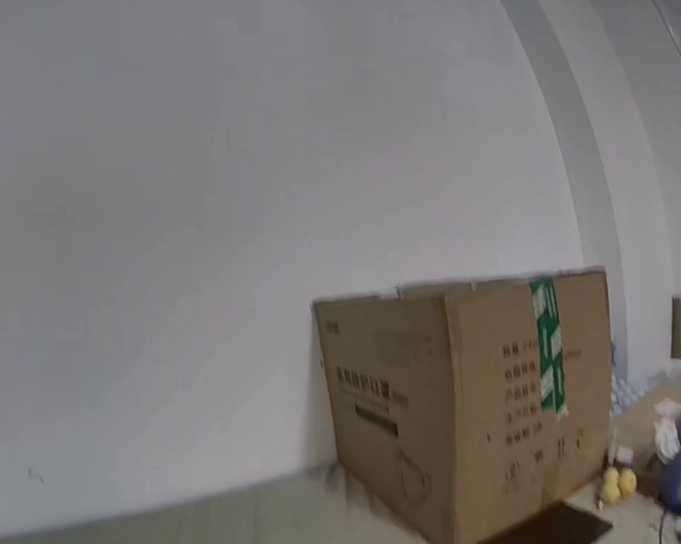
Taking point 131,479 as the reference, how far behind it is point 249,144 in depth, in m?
Roughly 0.265 metres
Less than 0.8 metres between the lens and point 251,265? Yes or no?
No
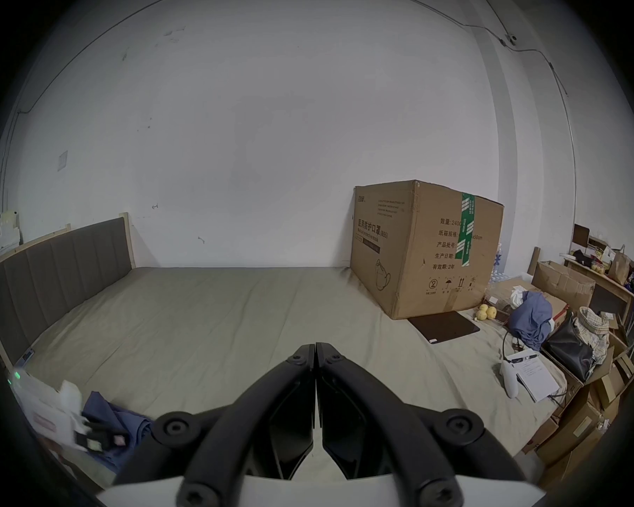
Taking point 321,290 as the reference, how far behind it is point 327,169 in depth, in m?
Roughly 0.187 metres
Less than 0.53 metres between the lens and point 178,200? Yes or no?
No
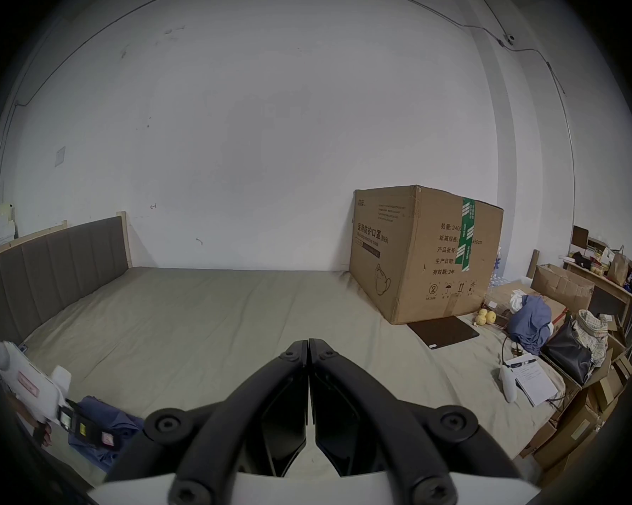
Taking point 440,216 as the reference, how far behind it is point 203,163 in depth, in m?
Roughly 0.374 metres
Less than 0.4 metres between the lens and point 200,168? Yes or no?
No
